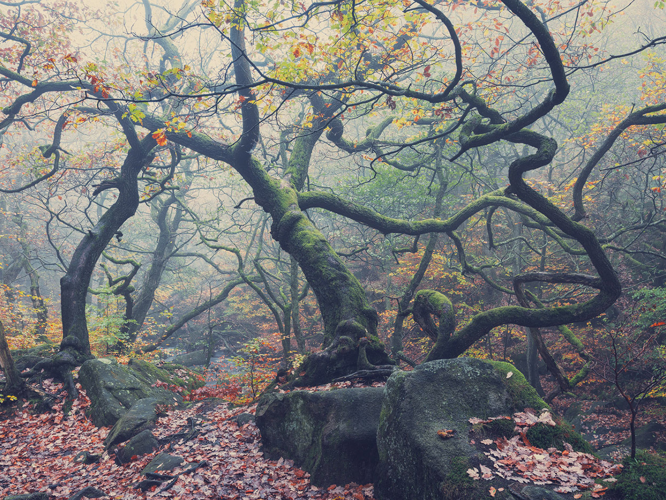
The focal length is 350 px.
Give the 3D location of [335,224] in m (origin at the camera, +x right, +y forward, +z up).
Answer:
(0.09, 18.55, 1.32)

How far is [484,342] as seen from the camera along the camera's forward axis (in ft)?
39.2

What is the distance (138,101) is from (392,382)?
12.6 feet

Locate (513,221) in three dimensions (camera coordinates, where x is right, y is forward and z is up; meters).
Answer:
(7.06, 14.25, 1.14)

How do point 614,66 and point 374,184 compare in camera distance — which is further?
point 614,66

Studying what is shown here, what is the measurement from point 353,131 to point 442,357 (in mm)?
23530

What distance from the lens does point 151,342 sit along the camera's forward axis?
12873 millimetres

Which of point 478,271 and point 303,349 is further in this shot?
point 303,349

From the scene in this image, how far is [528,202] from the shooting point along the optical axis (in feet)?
17.2

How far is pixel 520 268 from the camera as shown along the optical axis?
40.7 ft

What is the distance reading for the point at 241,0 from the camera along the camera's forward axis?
22.6 ft

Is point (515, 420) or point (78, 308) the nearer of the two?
point (515, 420)

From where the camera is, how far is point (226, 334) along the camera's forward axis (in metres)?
17.5

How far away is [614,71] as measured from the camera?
1793 cm

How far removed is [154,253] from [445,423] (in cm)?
1301

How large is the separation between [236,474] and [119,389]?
3.79 meters

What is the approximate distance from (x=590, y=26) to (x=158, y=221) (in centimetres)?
1575

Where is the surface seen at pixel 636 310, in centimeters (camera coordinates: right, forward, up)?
(732, 891, -144)

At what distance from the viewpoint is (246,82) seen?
7.56 meters

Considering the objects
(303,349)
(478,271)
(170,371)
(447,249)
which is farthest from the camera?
(447,249)

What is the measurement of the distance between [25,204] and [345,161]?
22.3 m

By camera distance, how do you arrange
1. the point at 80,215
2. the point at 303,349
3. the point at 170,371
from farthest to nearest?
the point at 80,215 > the point at 303,349 > the point at 170,371

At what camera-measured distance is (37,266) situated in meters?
27.5
